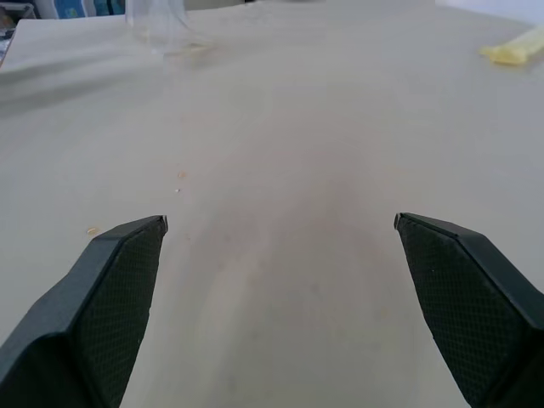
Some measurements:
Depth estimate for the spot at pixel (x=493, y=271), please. 65 mm
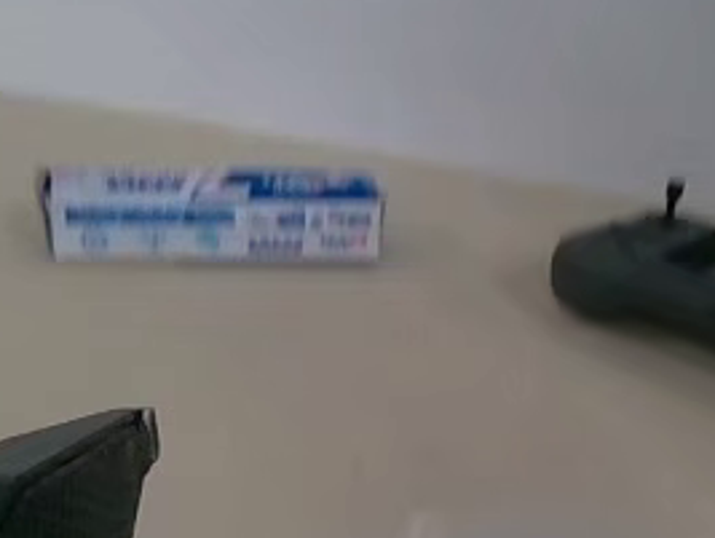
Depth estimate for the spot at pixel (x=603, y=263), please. 478 mm
